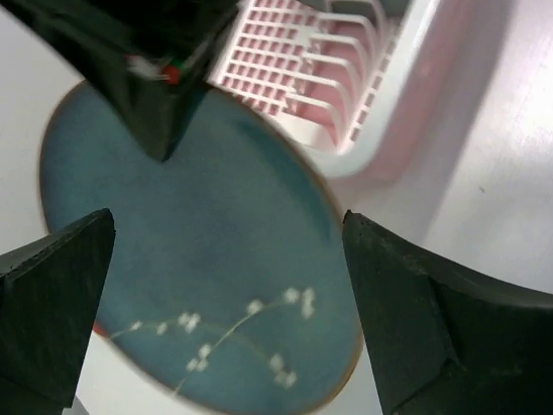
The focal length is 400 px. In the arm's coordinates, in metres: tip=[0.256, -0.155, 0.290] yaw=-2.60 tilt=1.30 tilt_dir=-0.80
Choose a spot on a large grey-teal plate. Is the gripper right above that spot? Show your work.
Large grey-teal plate: at (227, 301)
Spot straight below the gripper: (306, 242)
Error right in the picture: about -0.068 m
Error up in the picture: about -0.024 m
Picture right, in the arm's axes = (cos(yaw), sin(yaw)) = (cos(-2.60), sin(-2.60)) = (-0.857, -0.516)
Picture up, in the arm's axes = (-sin(yaw), cos(yaw)) = (0.516, -0.857)
Move = error right * picture right + error up * picture up = -0.068 * (-0.857, -0.516) + (-0.024) * (0.516, -0.857) = (0.046, 0.056) m
Target = tip + move = (0.256, -0.155) + (0.046, 0.056) = (0.302, -0.099) m
Length of the move = sqrt(0.046^2 + 0.056^2) = 0.072 m
Lined up (within 0.02 m)? 0.072 >= 0.02, so no
